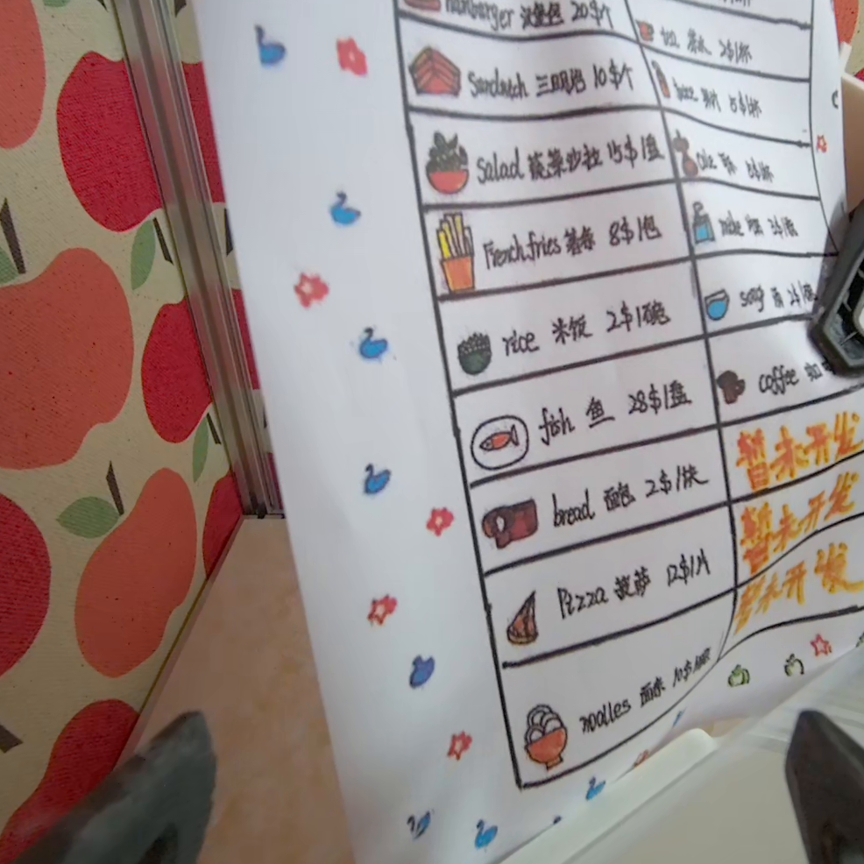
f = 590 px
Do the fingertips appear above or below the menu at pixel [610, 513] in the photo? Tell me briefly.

The fingertips appear below the menu at pixel [610, 513] in the photo.

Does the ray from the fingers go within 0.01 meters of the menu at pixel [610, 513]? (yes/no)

No.

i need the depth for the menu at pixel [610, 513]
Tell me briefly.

From the lens, the menu at pixel [610, 513] is about 0.144 meters away.

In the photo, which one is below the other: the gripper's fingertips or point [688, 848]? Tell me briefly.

In the photo, point [688, 848] is below the gripper's fingertips.

